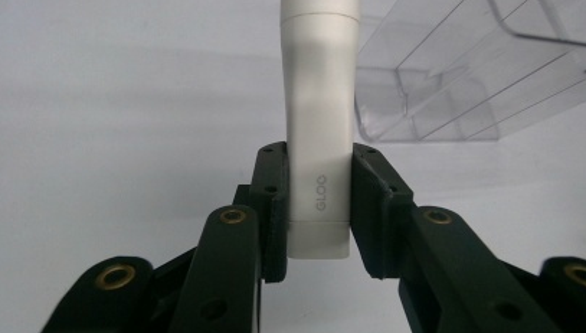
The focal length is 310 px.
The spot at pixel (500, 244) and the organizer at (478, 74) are 130mm apart.
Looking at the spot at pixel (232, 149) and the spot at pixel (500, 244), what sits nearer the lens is the spot at pixel (232, 149).
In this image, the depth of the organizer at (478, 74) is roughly 138mm.
